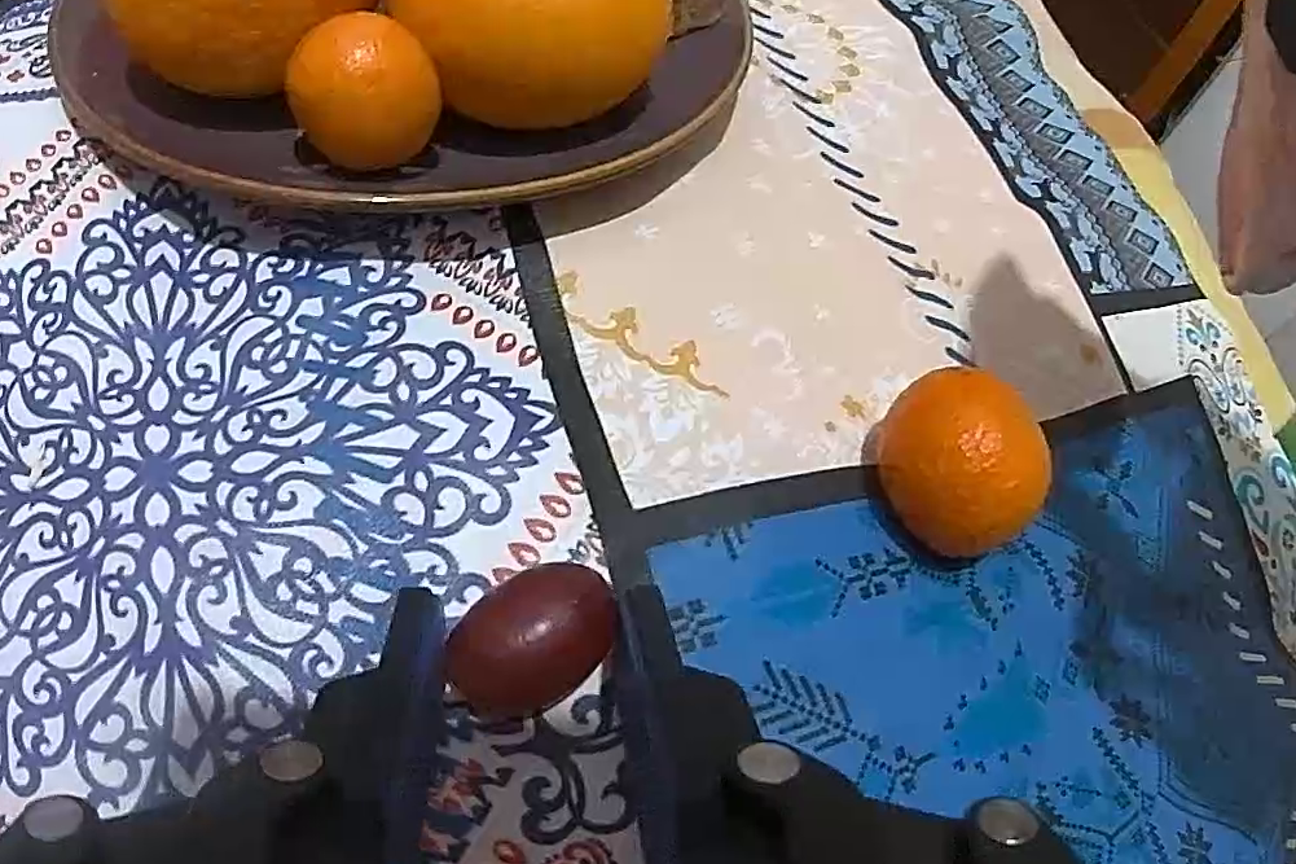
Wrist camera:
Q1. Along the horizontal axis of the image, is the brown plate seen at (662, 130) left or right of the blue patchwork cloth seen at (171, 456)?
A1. Right

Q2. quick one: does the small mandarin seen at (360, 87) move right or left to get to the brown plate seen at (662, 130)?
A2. Right

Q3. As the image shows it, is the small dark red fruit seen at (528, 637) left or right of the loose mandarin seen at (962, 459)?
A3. Left

